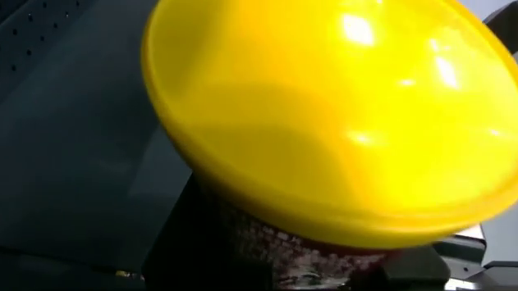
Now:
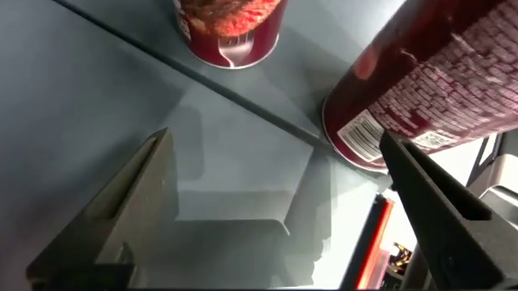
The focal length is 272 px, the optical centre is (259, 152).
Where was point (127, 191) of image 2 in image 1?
on the gripper
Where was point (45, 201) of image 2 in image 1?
out of view
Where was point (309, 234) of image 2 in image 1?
out of view
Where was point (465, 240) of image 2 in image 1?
on the gripper
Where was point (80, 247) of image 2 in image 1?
on the gripper
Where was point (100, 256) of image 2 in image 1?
on the gripper
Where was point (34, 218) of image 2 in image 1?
out of view
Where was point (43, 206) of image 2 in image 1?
out of view
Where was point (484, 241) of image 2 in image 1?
on the gripper
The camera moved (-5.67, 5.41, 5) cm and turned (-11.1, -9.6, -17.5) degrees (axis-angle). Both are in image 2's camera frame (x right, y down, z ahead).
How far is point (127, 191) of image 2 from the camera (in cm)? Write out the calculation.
Match in image 1: it moves with the camera, so can't triangulate
Estimated depth ≈ 9.1 cm
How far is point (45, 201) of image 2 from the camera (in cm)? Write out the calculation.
Match in image 1: out of view, so can't triangulate
Estimated depth ≈ 14.4 cm
